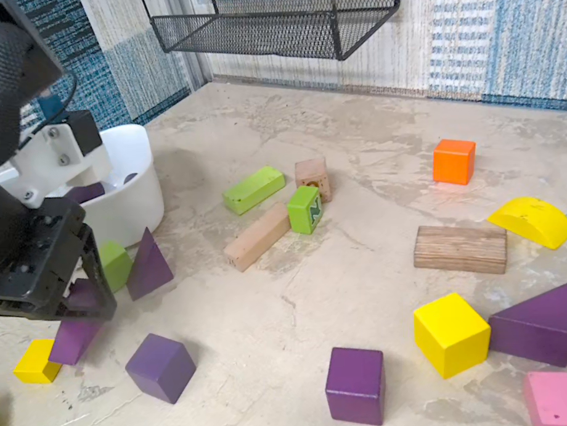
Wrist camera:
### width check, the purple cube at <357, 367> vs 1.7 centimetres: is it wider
Yes

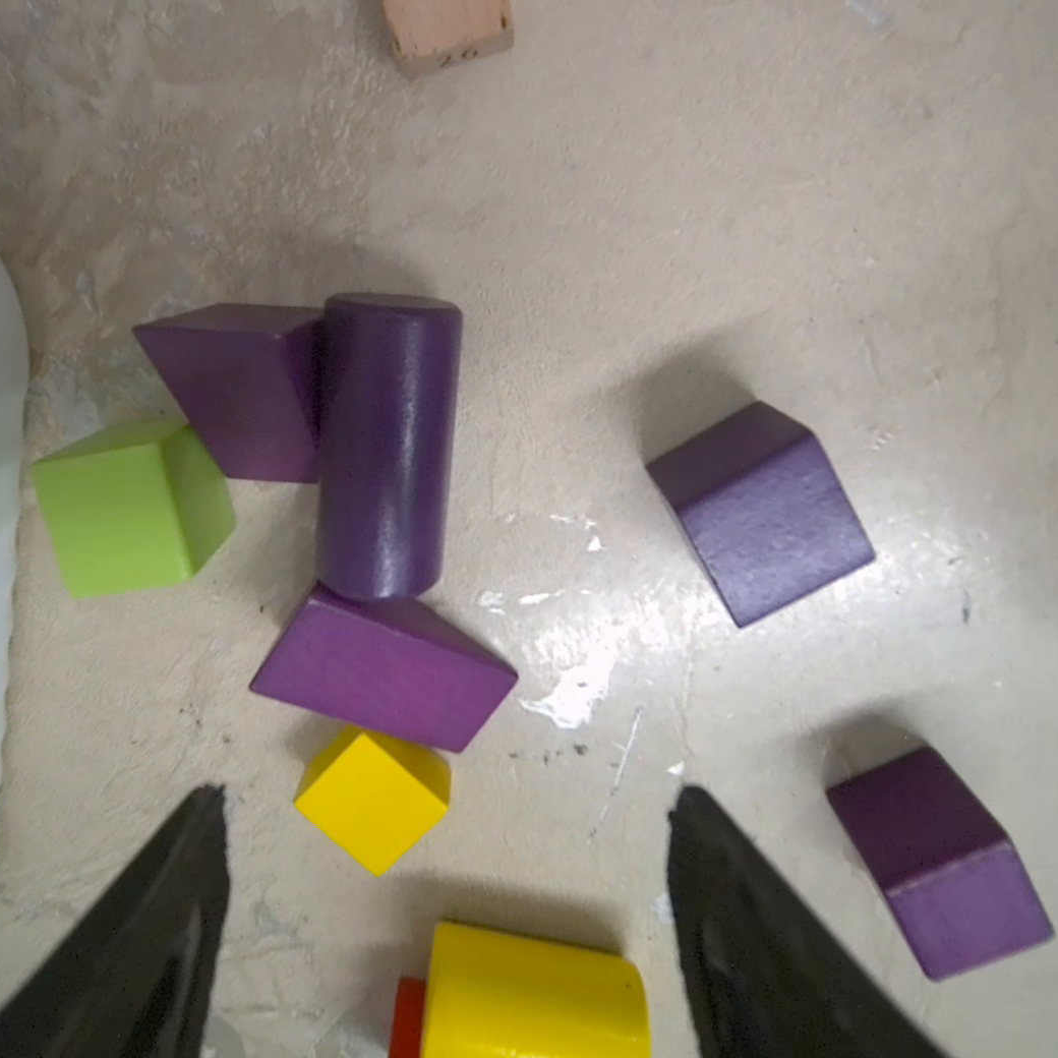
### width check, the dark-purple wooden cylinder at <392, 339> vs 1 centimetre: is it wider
Yes

